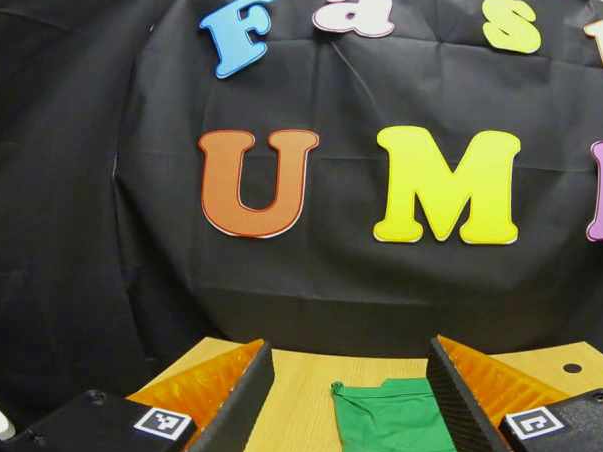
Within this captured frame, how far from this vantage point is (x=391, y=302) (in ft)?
2.29

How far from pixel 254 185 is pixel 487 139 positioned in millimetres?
580

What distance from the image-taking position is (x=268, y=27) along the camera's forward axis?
76.7 cm

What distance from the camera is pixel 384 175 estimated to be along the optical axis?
701 mm

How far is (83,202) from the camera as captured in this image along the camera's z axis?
688mm

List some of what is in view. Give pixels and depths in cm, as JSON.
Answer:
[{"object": "green shirt", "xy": [393, 435], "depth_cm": 40.5}]

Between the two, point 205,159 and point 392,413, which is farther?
point 205,159

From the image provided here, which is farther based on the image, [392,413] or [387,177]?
[387,177]

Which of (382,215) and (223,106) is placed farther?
(223,106)

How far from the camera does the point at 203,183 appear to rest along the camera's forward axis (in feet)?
2.63

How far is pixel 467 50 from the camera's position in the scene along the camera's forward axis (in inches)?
25.07

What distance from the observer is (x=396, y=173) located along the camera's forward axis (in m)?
0.69

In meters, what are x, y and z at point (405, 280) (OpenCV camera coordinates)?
(0.232, 0.143, 0.686)

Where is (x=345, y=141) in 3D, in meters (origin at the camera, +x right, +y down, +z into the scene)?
(0.100, -0.226, 0.724)

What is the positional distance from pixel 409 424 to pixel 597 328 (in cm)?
63.9

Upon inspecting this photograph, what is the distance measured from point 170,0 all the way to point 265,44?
507 mm

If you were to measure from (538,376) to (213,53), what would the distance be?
130.6 centimetres

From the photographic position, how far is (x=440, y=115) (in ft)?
2.18
